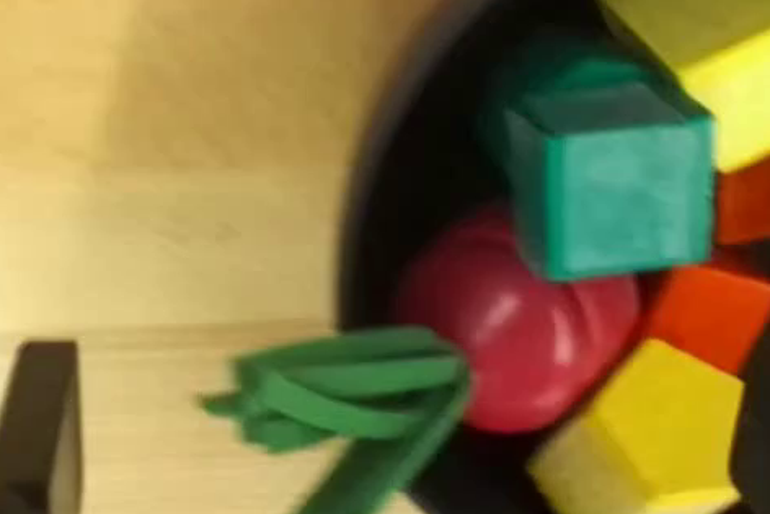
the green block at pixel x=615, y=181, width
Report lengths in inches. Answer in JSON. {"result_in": 1.6}
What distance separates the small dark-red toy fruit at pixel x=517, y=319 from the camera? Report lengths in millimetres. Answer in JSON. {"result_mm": 268}
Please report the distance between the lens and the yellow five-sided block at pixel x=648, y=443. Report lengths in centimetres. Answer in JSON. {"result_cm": 27.3}
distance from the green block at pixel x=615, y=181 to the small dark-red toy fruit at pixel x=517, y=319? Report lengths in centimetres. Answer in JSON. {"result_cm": 4.1}
